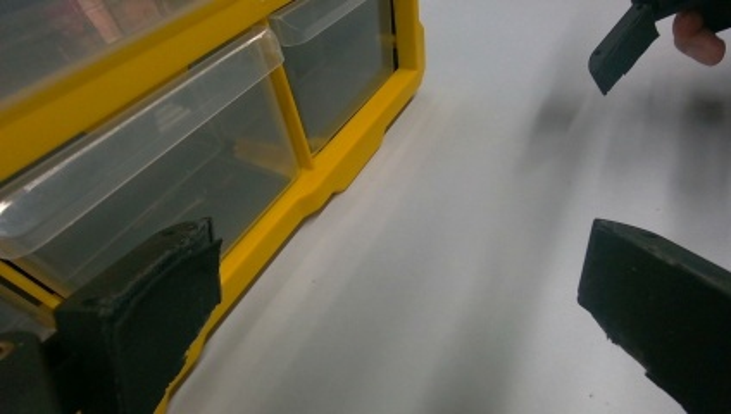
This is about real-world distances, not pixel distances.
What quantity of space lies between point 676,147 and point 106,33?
0.286 meters

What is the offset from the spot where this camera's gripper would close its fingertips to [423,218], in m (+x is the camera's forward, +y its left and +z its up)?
(0.100, -0.023, 0.001)

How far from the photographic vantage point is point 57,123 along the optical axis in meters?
0.100

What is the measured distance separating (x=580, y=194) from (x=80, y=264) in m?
0.233

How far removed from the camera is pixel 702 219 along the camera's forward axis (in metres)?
0.187

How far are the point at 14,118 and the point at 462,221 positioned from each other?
18.6cm

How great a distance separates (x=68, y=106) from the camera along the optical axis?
0.101 meters

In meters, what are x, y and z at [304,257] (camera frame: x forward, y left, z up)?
(0.206, 0.034, -0.028)

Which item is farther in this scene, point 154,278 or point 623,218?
point 623,218

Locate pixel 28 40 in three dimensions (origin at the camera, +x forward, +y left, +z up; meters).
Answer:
(0.093, 0.084, 0.042)

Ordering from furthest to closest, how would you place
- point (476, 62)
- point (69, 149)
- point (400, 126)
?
point (476, 62) → point (400, 126) → point (69, 149)

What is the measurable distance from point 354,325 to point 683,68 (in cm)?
30.4

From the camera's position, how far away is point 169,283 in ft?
0.228

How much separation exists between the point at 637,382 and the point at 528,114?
7.03 inches

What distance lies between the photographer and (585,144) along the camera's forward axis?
236mm

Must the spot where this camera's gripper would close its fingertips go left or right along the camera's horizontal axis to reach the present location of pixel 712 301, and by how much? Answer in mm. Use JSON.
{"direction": "right", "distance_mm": 47}

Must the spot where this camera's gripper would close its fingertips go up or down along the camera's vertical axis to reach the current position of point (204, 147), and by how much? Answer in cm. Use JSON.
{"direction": "up", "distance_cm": 3.1}

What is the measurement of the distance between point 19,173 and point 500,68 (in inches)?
12.25

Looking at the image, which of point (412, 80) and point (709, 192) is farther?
point (412, 80)

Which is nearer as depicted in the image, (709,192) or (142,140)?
(142,140)

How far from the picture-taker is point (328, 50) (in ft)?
0.665

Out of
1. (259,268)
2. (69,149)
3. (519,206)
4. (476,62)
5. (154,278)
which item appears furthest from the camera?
(476,62)

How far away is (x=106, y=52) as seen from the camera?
0.107 meters

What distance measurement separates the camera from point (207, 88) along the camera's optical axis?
0.435ft

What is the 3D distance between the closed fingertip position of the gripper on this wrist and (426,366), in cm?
7.8

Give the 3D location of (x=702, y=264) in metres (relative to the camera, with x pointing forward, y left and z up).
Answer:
(0.066, -0.060, -0.010)

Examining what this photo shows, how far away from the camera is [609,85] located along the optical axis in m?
0.208
